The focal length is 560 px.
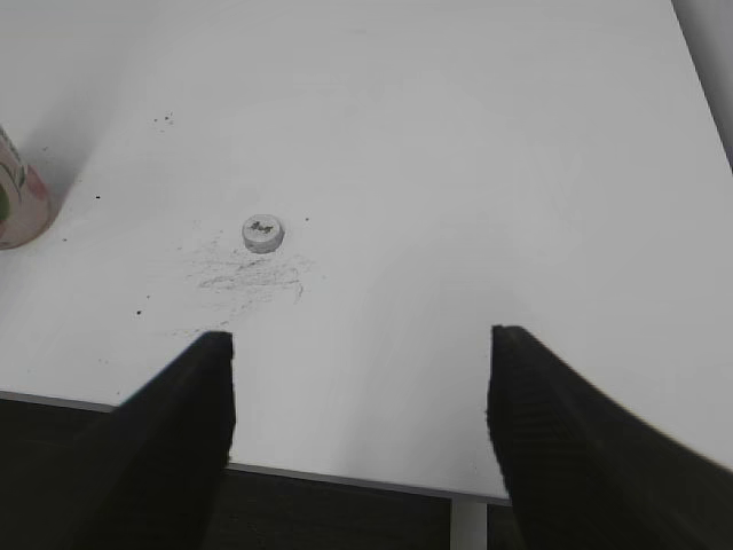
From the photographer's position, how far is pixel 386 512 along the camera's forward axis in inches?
44.10

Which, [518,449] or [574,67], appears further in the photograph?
[574,67]

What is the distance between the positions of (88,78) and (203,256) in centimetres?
24.5

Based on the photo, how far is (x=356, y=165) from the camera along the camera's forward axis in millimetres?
475

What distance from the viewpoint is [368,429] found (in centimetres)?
34.7

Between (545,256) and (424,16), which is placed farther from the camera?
(424,16)

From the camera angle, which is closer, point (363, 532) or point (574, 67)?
point (574, 67)

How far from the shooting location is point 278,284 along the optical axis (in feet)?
1.334

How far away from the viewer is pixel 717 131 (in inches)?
21.26

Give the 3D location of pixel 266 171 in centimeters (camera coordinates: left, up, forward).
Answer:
(8.7, 6.9, 47.1)

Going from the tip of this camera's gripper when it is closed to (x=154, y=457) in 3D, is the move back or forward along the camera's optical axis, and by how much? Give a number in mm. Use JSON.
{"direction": "back", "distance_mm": 43}

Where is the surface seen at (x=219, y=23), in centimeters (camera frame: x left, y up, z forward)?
(15.6, 23.9, 58.8)

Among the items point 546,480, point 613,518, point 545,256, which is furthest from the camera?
point 545,256

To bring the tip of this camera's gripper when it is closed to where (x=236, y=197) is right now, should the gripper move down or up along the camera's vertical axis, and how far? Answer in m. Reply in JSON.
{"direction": "up", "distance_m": 0.071}

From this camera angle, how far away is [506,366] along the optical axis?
10.7 cm

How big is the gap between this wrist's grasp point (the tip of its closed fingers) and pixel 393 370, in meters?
0.254

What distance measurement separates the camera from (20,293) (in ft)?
1.305

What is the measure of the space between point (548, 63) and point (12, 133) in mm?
496

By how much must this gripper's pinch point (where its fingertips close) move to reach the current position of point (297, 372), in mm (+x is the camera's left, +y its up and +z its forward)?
(46, -52, 246)

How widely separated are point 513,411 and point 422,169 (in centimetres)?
38.3

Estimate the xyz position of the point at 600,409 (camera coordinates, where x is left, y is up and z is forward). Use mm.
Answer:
(-35, -24, 86)

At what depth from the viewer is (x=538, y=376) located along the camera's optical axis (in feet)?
0.312

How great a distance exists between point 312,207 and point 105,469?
0.383 meters

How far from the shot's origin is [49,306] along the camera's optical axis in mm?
392

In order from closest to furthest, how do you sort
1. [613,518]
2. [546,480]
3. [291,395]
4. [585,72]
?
[613,518] → [546,480] → [291,395] → [585,72]

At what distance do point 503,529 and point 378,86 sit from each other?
82.1 cm

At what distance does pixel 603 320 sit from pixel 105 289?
350 mm
